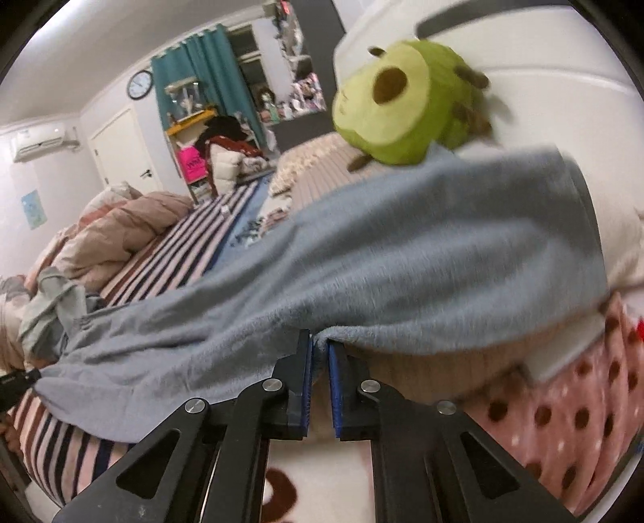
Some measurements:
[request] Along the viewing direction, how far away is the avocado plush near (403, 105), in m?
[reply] 0.320 m.
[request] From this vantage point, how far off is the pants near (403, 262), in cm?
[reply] 12.8 cm.
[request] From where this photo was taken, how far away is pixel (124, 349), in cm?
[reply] 29.5 cm.
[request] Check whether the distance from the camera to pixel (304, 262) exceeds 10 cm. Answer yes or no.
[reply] Yes.
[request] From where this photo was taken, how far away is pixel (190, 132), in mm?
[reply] 2263 mm.
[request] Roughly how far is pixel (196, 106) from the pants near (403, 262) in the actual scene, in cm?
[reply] 302.2 cm.
